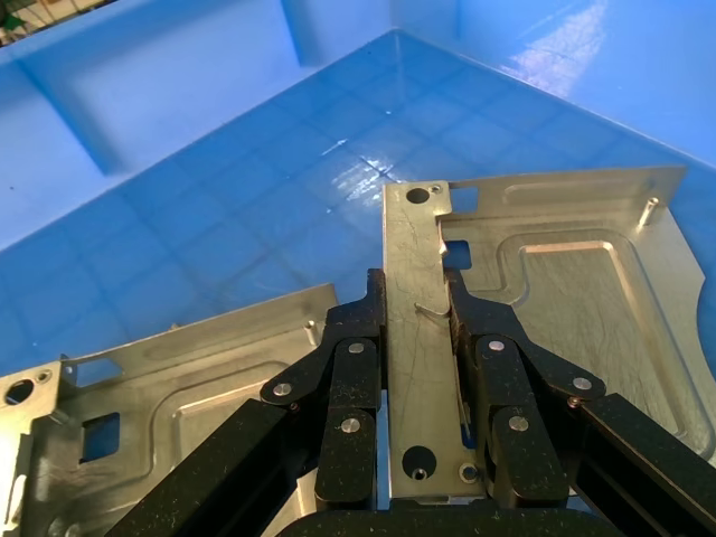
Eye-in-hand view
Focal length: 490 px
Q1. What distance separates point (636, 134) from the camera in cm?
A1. approximately 29.7 cm

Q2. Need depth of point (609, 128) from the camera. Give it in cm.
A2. approximately 30.4 cm

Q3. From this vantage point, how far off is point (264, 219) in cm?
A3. approximately 29.5 cm

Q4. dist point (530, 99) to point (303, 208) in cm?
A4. approximately 17.5 cm

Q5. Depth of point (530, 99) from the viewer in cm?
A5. approximately 33.0 cm

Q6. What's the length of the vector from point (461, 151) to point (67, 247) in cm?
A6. approximately 25.1 cm

